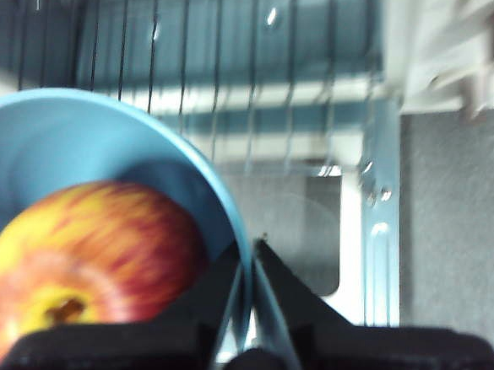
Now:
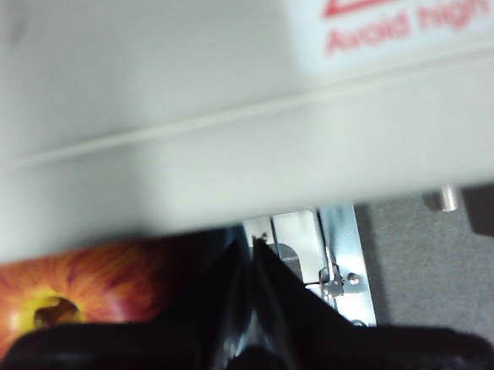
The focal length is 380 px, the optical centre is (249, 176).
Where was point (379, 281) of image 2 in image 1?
[409, 220]
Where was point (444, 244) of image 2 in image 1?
[476, 196]
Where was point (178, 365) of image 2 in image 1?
on the gripper
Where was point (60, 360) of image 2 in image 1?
on the gripper
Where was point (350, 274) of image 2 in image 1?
[384, 188]
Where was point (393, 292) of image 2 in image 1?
[420, 231]
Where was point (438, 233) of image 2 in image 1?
[472, 186]
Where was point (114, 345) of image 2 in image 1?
on the gripper
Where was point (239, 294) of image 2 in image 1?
on the gripper
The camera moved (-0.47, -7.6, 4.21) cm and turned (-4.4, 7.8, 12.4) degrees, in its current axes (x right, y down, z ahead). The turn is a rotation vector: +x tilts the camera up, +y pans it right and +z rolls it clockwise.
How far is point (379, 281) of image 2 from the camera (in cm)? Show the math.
In image 1: (409, 220)
Lens distortion: small
Without the rotation = (409, 220) rotated by (4.4, -7.8, -12.4) degrees = (353, 161)
Disparity in y = 161 - 281 = -120 px
Pixels from centre = 161 - 176 = -15 px
Depth = (focal length × move down - pixels from centre × move ahead) / disparity = (380 × (-7.6) - (-15) × 4.21) / (-120) = (-2888 - (-63.15)) / (-120) = -2824.85 / (-120) = 23.5 cm
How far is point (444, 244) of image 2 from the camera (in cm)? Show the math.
In image 1: (476, 196)
Lens distortion: small
Without the rotation = (476, 196) rotated by (4.4, -7.8, -12.4) degrees = (408, 126)
Disparity in y = 126 - 244 = -118 px
Pixels from centre = 126 - 176 = -50 px
Depth = (focal length × move down - pixels from centre × move ahead) / disparity = (380 × (-7.6) - (-50) × 4.21) / (-118) = (-2888 - (-210.5)) / (-118) = -2677.5 / (-118) = 22.7 cm
